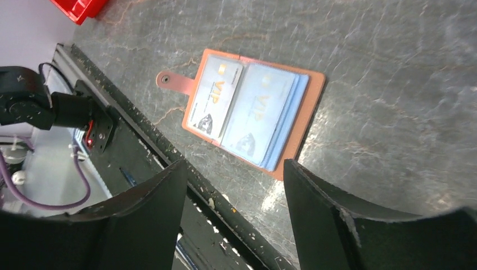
Judging from the image, the card printed VIP at column 223, row 70 is about 0.090 meters long.
Checking the red two-compartment bin against the card printed VIP at column 223, row 70, the farther from the camera turns out to be the red two-compartment bin.
